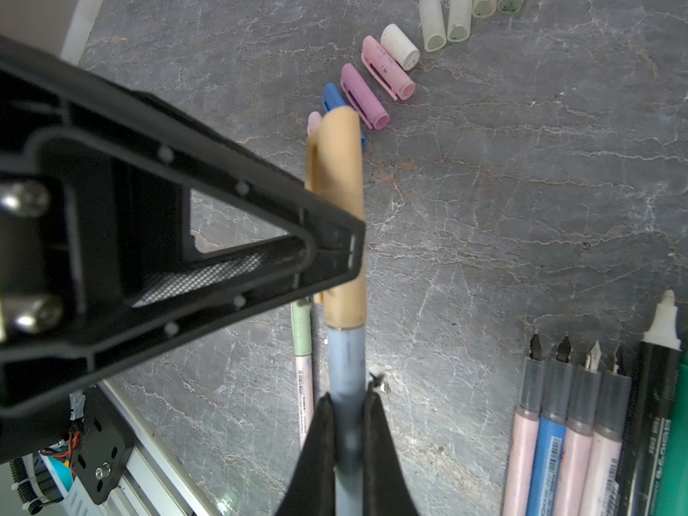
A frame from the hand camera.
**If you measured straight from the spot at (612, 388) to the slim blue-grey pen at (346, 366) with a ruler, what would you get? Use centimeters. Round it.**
Around 16 cm.

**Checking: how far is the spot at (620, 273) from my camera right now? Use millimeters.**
162 mm, roughly.

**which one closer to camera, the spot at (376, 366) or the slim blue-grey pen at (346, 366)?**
The slim blue-grey pen at (346, 366) is nearer the lens.

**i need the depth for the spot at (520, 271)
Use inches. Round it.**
I'd say 7 in.

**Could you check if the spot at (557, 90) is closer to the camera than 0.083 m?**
no

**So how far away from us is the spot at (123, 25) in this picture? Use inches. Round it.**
15 in from the camera.

